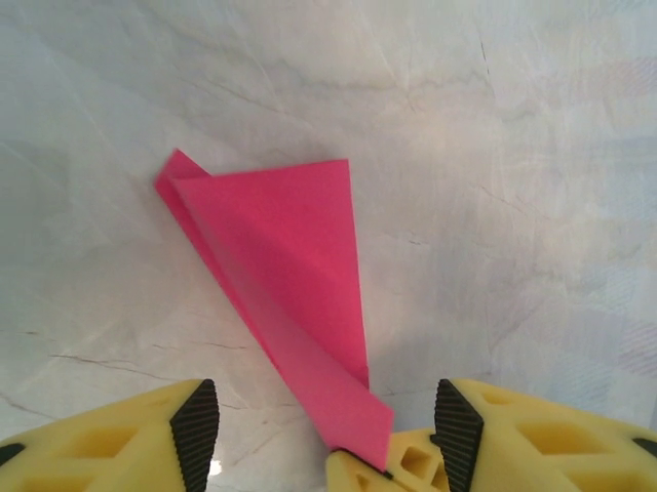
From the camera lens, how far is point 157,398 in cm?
7.9

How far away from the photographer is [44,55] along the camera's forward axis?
0.350 ft

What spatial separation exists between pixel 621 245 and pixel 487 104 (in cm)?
27.6

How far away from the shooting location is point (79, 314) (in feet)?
0.391

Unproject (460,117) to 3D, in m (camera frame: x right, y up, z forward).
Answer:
(0.074, 0.070, 0.217)

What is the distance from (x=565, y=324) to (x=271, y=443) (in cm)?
28.2

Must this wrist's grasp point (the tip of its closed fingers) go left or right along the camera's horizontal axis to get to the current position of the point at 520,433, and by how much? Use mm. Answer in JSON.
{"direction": "right", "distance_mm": 33}

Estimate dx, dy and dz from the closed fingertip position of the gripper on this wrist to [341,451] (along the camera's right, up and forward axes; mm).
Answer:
(7, -46, 66)

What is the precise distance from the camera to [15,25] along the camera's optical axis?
0.336 feet

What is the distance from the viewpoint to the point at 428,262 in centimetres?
21.5

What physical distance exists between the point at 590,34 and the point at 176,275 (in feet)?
1.129

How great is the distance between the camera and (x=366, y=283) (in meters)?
0.190

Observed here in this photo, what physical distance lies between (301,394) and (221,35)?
0.449ft

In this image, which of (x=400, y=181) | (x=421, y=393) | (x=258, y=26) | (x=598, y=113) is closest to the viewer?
(x=258, y=26)

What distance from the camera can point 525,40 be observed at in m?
0.246

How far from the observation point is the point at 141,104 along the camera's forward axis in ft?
0.401

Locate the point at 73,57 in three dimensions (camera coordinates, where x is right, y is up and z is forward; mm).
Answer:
(-69, 53, 110)

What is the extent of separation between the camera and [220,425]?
0.152 meters

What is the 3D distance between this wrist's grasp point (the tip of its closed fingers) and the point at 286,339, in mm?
66

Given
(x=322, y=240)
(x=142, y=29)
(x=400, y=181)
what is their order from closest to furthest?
1. (x=142, y=29)
2. (x=322, y=240)
3. (x=400, y=181)

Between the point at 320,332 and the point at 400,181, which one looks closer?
the point at 320,332

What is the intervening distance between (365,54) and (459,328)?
0.161 metres

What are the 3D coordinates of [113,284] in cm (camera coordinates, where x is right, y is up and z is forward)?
(-6.5, -1.1, 12.4)

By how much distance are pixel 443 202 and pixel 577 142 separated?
170mm

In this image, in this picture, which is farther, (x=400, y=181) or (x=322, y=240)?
(x=400, y=181)

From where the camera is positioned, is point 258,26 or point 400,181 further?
point 400,181

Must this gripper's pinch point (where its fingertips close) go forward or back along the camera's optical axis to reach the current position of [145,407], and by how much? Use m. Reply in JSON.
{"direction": "back", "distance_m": 0.018}
